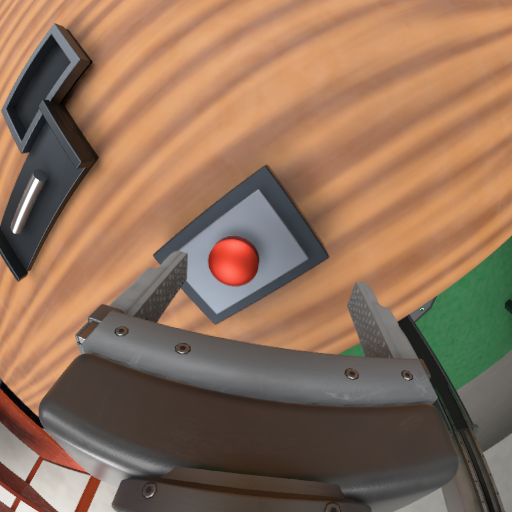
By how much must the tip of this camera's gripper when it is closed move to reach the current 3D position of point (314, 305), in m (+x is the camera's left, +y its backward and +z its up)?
(-0.059, -0.122, -0.041)

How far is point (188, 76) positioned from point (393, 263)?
0.964 ft

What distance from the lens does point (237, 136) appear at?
22.1 centimetres

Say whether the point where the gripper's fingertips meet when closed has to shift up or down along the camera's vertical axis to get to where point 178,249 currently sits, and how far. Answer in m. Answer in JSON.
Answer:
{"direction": "up", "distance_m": 0.022}

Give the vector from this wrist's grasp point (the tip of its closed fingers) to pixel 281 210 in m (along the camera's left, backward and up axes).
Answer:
(-0.012, -0.047, 0.054)

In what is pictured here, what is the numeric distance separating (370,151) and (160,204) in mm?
222

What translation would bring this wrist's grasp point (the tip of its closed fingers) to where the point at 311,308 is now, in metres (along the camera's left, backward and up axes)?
(-0.056, -0.124, -0.045)

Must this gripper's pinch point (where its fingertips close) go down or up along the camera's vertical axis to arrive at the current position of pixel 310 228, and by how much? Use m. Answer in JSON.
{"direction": "up", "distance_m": 0.040}

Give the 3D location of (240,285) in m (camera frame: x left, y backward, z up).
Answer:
(0.014, -0.222, -0.026)

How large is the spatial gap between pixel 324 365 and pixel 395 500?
46 mm

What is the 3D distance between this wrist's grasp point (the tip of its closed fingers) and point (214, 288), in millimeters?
91

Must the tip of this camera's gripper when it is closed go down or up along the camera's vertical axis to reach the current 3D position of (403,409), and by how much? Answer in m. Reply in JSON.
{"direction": "down", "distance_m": 0.026}

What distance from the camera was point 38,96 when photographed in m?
0.197

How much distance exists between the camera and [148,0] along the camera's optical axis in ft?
0.521

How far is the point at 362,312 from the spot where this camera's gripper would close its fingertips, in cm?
6.2

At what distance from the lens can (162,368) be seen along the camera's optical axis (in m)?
0.059

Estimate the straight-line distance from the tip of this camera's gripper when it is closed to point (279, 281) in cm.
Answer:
7.4

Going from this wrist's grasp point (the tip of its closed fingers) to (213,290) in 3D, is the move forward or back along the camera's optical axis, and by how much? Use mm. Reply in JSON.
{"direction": "forward", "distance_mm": 76}

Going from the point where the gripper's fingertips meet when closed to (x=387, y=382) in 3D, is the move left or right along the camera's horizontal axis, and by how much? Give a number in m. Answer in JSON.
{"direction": "right", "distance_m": 0.031}

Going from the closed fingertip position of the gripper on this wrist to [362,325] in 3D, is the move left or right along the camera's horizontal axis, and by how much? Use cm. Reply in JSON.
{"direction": "right", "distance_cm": 5.1}
